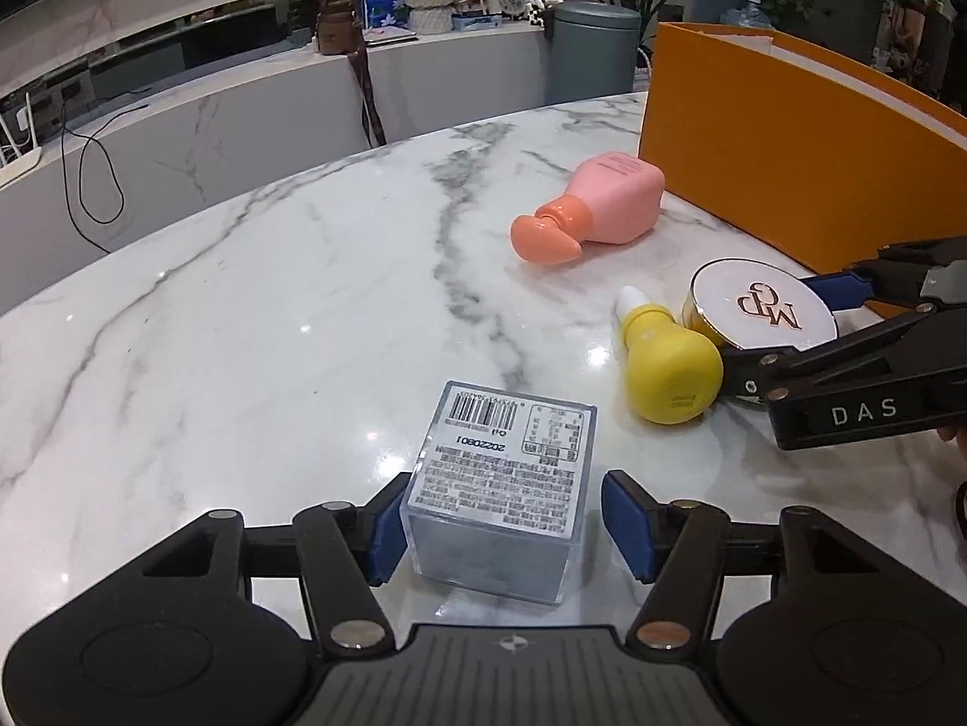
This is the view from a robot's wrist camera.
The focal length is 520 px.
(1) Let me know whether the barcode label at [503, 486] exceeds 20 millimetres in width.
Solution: yes
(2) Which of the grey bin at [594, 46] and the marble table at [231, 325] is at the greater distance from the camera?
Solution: the grey bin
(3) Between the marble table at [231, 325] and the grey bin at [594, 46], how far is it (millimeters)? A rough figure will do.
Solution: approx. 1298 millimetres
